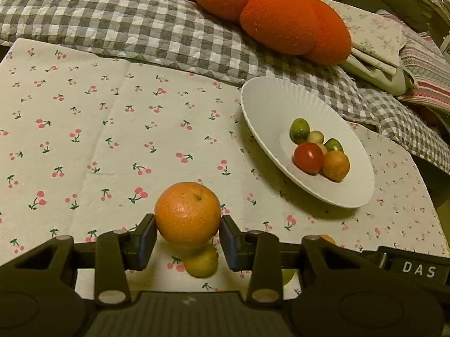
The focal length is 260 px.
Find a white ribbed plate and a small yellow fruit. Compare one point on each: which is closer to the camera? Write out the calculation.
White ribbed plate: pixel (270, 101), depth ≈ 32.3 cm
Small yellow fruit: pixel (202, 264), depth ≈ 17.4 cm
Compare the depths: 17.4 < 32.3
Closer to the camera: small yellow fruit
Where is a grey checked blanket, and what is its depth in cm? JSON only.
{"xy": [134, 13], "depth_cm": 33.1}
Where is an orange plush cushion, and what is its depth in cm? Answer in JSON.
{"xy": [286, 21], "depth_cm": 32.1}
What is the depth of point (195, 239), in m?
0.137
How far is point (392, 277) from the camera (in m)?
0.055
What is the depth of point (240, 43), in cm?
36.8
